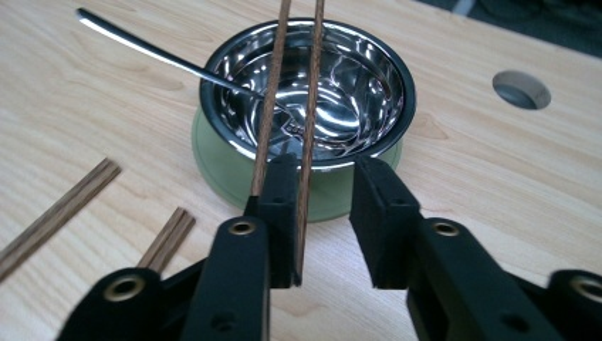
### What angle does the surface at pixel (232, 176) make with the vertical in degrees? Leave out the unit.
87

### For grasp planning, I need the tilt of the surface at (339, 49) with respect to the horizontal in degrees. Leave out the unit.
49

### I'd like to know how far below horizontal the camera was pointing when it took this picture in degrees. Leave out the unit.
58

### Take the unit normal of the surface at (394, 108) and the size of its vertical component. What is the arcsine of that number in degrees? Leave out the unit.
29

